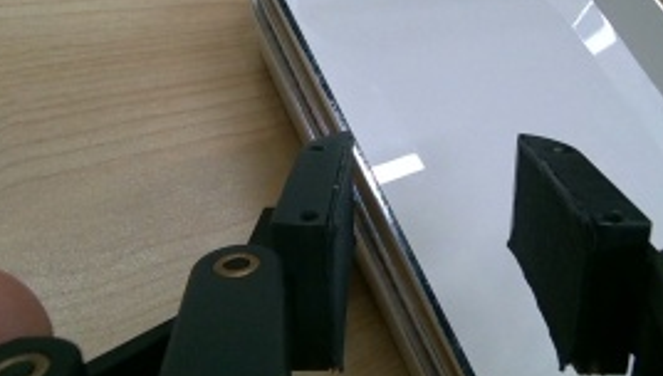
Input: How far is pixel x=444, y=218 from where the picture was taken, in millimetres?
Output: Approximately 135 millimetres
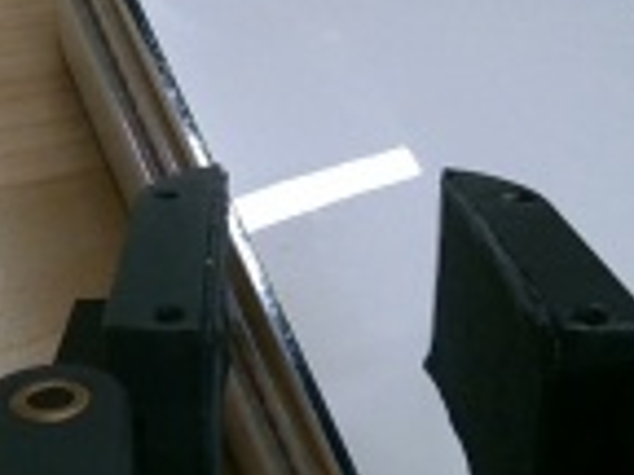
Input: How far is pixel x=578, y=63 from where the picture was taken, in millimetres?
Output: Approximately 186 millimetres
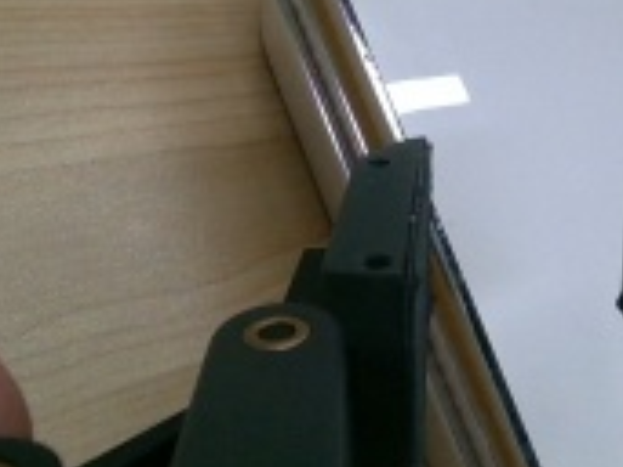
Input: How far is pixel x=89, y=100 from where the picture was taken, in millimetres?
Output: Approximately 131 millimetres
